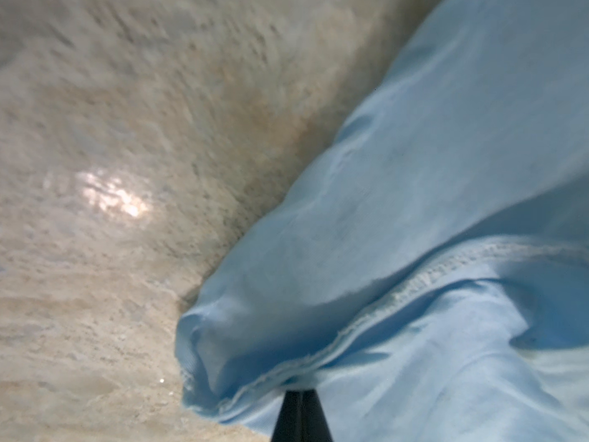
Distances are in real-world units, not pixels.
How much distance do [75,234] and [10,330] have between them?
0.040 m

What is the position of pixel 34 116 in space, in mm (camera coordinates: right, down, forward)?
(-52, -20, 58)

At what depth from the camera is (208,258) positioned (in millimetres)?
80

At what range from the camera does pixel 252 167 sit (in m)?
0.070

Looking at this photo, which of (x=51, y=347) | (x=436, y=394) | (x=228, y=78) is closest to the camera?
(x=228, y=78)

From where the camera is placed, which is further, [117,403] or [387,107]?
[117,403]

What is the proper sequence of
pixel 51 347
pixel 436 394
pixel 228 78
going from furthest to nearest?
pixel 436 394 > pixel 51 347 > pixel 228 78

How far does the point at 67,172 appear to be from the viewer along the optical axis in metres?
0.064

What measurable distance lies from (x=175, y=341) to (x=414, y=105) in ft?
0.287

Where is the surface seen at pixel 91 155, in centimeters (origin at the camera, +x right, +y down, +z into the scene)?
(-4.5, -1.3, 6.3)

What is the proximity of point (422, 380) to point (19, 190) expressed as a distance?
0.439 feet

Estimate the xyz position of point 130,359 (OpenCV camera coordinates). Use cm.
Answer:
(-5.6, 4.4, 9.4)

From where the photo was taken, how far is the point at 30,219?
67mm

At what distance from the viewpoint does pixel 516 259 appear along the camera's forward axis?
7.6 cm

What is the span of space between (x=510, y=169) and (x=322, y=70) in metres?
0.050

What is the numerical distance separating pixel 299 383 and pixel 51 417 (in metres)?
0.097

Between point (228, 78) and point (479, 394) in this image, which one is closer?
point (228, 78)

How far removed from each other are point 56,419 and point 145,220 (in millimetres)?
94

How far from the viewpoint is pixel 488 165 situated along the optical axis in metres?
0.067

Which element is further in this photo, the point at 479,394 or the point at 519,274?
the point at 479,394

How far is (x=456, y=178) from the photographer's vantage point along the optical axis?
68mm

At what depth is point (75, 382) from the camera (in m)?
0.096

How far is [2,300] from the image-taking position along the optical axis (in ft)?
0.251
